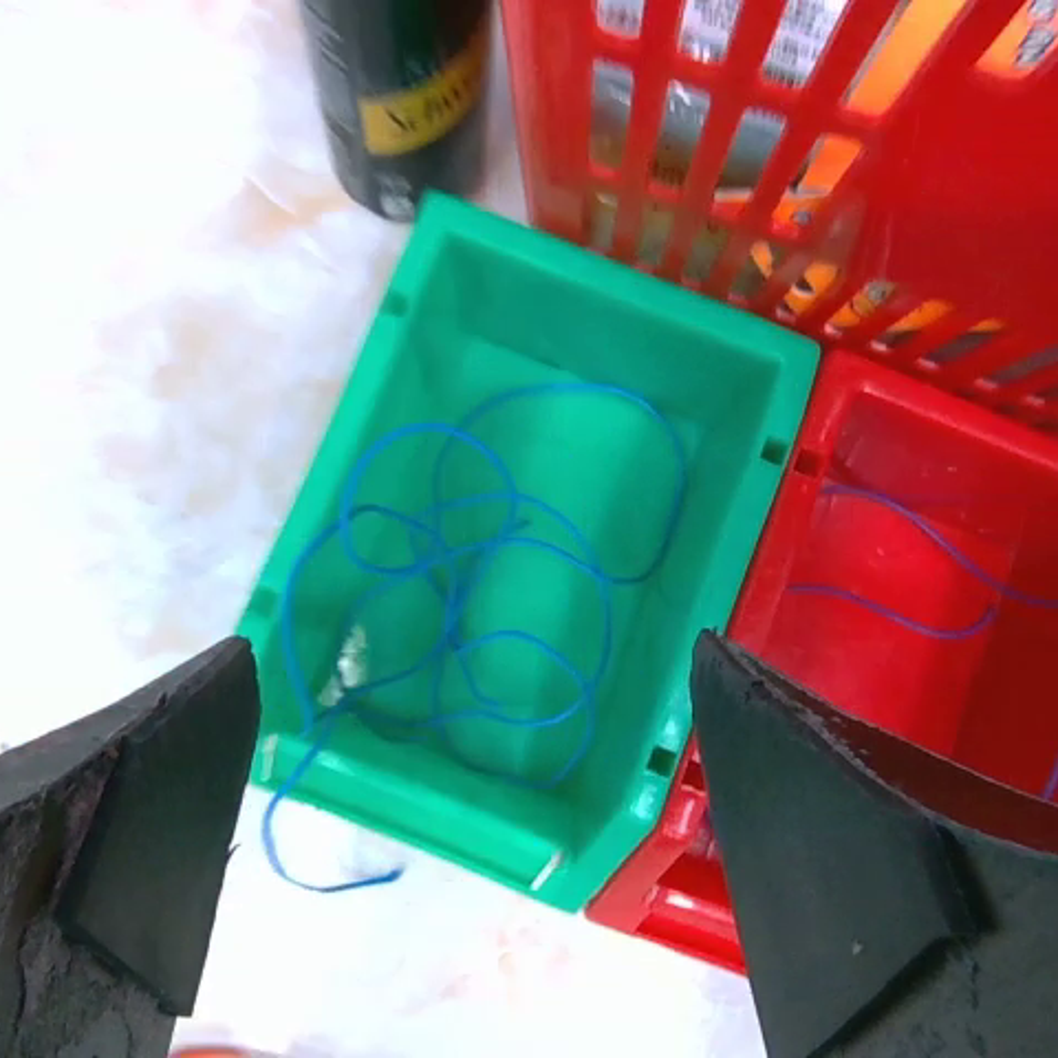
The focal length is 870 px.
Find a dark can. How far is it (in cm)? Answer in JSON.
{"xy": [397, 65], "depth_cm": 23.2}
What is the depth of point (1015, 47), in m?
0.127
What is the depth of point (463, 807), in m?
0.256
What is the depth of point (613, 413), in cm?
31.4
